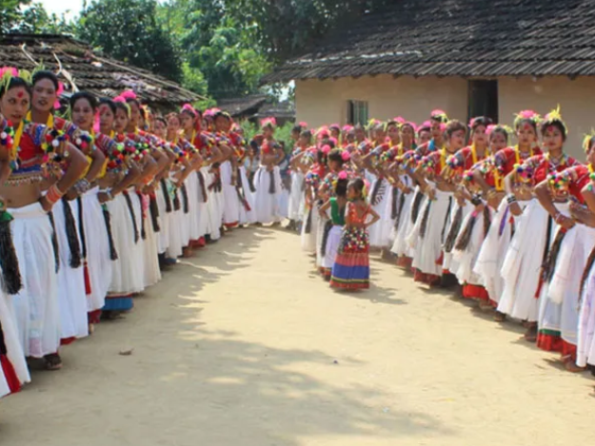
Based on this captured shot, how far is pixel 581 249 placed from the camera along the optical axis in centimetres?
760

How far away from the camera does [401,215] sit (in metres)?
12.5

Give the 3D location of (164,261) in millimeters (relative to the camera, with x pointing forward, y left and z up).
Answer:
(12166, 1700, -498)

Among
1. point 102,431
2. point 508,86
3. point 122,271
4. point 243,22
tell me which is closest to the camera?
point 102,431

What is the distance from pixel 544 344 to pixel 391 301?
240 centimetres

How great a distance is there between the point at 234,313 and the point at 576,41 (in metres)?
8.17

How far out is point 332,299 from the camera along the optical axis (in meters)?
10.2

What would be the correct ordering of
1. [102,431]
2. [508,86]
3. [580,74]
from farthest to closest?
[508,86]
[580,74]
[102,431]

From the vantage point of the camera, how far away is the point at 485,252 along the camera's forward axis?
9108 mm

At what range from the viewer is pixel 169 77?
29.3 m

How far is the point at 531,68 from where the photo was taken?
14569 mm

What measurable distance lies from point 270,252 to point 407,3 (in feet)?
34.6

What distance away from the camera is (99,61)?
54.9 feet

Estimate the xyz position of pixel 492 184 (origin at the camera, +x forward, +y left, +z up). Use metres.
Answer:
(9.30, -1.92, 0.37)

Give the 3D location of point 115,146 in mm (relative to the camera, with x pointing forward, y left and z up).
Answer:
(8399, 1599, 670)

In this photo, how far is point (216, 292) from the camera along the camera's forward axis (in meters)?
10.5

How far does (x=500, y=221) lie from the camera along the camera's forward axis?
8989mm

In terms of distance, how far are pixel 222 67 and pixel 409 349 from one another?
119 feet

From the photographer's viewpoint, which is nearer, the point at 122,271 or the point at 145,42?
the point at 122,271

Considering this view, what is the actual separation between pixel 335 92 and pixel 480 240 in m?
12.0

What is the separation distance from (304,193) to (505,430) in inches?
357

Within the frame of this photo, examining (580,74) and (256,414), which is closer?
(256,414)

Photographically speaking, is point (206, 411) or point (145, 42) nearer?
point (206, 411)
